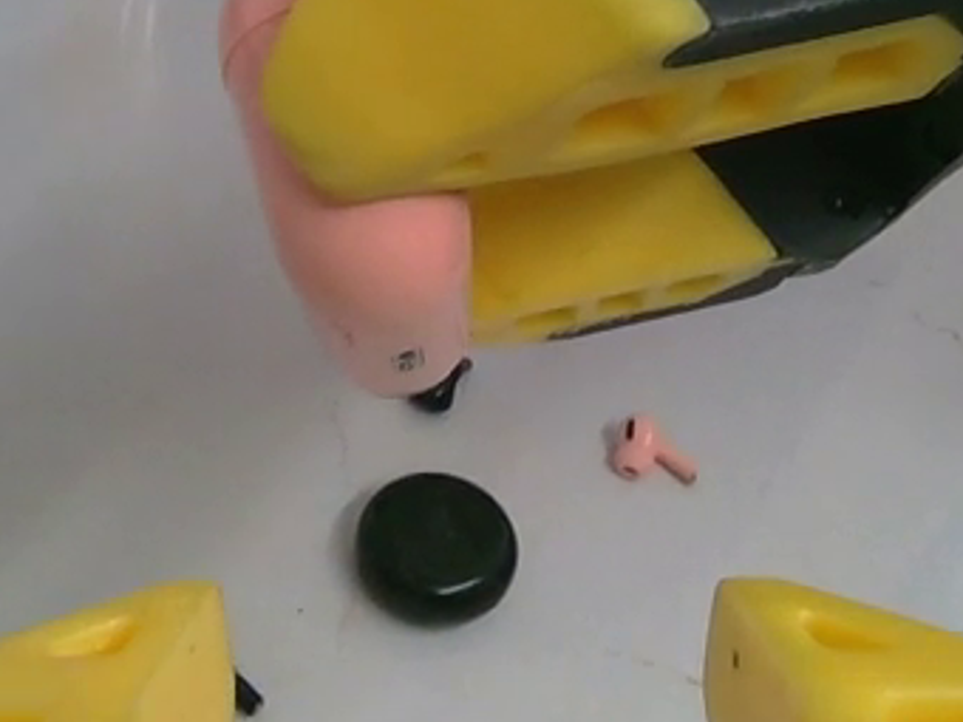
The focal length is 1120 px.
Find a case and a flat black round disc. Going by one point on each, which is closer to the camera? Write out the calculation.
Case: pixel (346, 225), depth ≈ 10.8 cm
Flat black round disc: pixel (437, 547), depth ≈ 32.6 cm
Depths: 10.8 < 32.6
Closer to the camera: case
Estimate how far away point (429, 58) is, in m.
0.10
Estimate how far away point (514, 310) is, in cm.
15.5
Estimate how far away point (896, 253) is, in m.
0.54
